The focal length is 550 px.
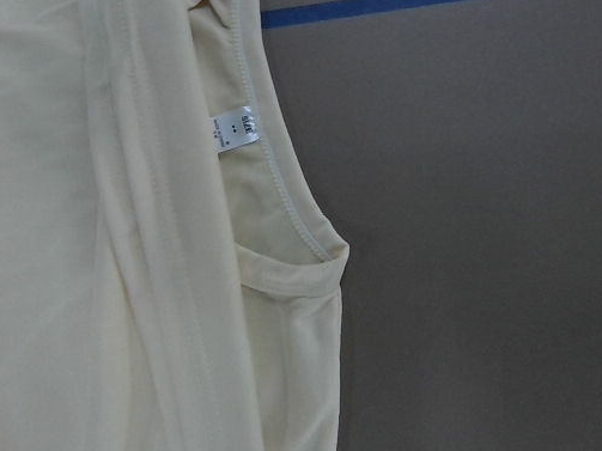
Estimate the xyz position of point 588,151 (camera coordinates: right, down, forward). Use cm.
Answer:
(14.3, -3.7, 27.0)

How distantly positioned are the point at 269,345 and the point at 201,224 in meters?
0.070

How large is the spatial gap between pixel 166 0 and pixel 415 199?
172mm

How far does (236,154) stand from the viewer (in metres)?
0.287

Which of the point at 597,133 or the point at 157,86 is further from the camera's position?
the point at 157,86

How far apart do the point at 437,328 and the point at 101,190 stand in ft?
0.617

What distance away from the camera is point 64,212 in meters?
0.302

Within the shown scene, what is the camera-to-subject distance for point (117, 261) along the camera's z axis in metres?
0.296

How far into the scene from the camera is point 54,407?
0.295 meters

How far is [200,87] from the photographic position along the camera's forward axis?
290mm

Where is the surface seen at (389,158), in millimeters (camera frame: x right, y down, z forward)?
(46, -35, 282)

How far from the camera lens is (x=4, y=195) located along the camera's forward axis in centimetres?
30.6

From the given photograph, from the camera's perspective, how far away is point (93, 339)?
29.5cm

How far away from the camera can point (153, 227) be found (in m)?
0.291

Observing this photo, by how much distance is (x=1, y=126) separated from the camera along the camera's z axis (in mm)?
307

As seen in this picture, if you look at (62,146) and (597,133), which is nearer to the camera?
(597,133)

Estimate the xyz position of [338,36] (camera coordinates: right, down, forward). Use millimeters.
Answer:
(20, -100, 288)

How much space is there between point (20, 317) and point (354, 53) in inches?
8.89

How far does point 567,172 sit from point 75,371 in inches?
10.67

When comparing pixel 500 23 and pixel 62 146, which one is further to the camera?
pixel 62 146

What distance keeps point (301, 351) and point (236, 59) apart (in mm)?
155
